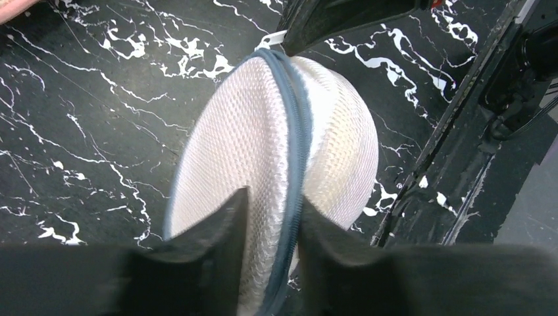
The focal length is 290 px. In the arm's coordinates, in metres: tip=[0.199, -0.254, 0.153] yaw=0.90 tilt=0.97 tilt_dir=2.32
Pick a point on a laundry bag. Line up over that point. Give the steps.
Laundry bag: pixel (240, 151)
Going straight down, the gripper lands at: (270, 196)
Error right in the picture ≈ -0.016 m
Error up in the picture ≈ 0.023 m
Picture right, in the arm's axes = (cos(yaw), sin(yaw)) = (cos(0.90), sin(0.90)) = (0.622, 0.783)
Picture up, in the arm's axes = (-sin(yaw), cos(yaw)) = (-0.783, 0.622)
Move = error right * picture right + error up * picture up = -0.016 * (0.622, 0.783) + 0.023 * (-0.783, 0.622) = (-0.028, 0.002) m
New position = tip + move = (0.199, -0.254) + (-0.028, 0.002) = (0.171, -0.252) m
Length of the move = sqrt((-0.028)^2 + 0.002^2) = 0.028 m
Already lined up (within 0.02 m)? 0.028 >= 0.02, so no
